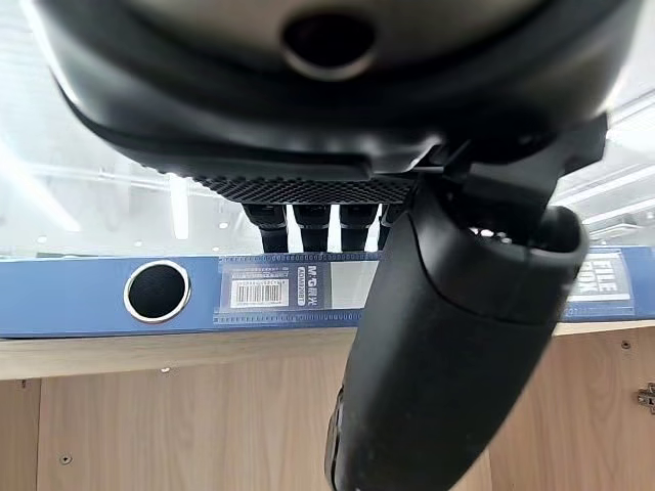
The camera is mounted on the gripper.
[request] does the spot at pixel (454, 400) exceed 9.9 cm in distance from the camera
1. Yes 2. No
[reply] 2
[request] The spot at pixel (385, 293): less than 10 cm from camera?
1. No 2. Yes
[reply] 2
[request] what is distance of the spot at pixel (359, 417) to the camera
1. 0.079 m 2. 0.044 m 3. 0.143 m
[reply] 1
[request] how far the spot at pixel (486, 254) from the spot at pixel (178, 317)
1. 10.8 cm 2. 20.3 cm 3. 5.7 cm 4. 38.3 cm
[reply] 1
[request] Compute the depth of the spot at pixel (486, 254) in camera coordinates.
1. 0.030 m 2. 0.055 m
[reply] 2
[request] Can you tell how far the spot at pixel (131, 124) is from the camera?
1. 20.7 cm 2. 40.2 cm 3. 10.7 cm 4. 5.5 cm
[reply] 4
